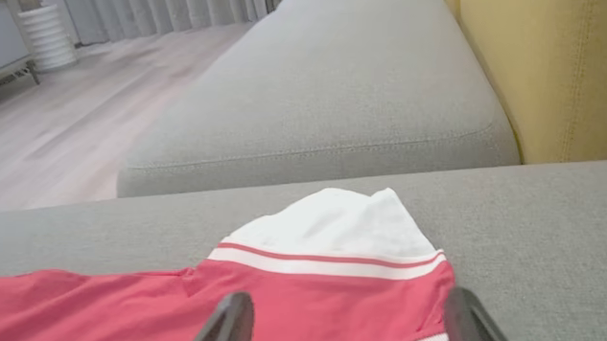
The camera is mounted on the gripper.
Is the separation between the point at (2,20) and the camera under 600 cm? yes
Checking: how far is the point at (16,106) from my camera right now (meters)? 2.712 m
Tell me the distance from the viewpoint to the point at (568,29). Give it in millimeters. 491 mm
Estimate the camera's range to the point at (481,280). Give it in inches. 10.5 in
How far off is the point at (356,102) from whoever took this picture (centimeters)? 67.2 cm
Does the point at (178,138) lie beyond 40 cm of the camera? yes
